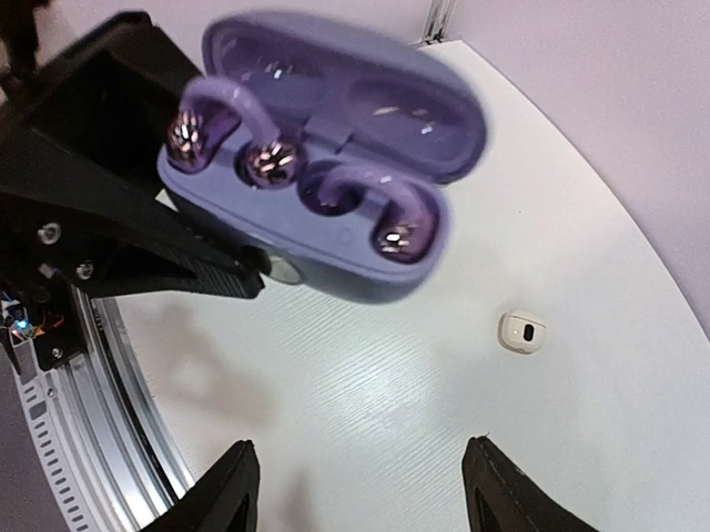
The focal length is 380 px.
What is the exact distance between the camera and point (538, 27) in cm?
48.2

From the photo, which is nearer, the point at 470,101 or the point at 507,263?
the point at 470,101

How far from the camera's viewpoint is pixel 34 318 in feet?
1.014

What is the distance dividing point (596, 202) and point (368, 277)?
0.576 metres

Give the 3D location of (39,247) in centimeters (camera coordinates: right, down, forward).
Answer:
(-9.5, -0.5, 8.6)

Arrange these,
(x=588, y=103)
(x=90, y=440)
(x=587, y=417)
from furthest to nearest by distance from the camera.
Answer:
(x=588, y=103), (x=587, y=417), (x=90, y=440)

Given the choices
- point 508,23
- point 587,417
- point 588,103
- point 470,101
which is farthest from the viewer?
point 508,23

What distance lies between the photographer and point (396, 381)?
14.47 inches

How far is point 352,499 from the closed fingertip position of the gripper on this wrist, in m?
0.280

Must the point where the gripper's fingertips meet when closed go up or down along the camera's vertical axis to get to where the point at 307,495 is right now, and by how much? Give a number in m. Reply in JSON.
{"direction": "down", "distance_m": 0.167}

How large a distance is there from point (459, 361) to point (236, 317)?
9.36 inches

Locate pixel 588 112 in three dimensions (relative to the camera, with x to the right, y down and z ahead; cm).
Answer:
(36.9, -24.2, 49.1)

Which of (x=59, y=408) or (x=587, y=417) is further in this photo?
(x=587, y=417)

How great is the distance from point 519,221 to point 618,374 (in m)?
0.243

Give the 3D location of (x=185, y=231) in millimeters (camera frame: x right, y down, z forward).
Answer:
(-38, -8, 79)

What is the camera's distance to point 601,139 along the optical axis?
494 millimetres

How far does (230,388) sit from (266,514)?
0.131 meters

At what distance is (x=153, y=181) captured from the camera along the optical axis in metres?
0.131

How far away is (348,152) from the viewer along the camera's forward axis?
72mm

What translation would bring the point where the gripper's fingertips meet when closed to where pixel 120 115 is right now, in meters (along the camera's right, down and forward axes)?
(-0.081, -0.103, 0.011)

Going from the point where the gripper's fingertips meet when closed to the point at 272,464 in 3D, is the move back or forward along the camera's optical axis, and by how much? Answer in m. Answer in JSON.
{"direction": "forward", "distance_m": 0.228}

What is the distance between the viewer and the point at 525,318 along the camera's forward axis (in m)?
0.386

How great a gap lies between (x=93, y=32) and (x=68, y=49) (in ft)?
0.037

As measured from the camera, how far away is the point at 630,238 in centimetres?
48.1

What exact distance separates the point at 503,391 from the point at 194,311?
1.114ft

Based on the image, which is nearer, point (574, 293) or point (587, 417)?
point (587, 417)

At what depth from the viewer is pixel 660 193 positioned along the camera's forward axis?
0.440 m
